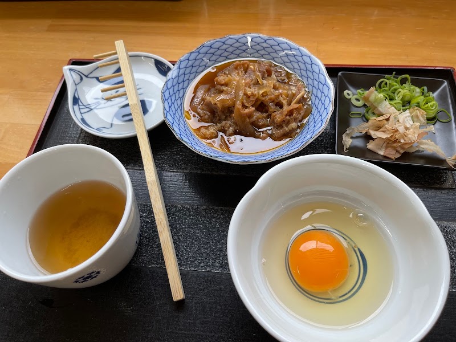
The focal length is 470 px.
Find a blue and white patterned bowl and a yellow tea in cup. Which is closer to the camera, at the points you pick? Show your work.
Blue and white patterned bowl: at (249, 51), depth ~ 39.4 cm
Yellow tea in cup: at (74, 224), depth ~ 30.9 cm
Comparison: 30.9 < 39.4
Closer to the camera: yellow tea in cup
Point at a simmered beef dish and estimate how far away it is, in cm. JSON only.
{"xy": [251, 101], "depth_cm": 35.7}
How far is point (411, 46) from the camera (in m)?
0.429
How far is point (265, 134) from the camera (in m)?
0.357
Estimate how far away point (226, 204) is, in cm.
33.1
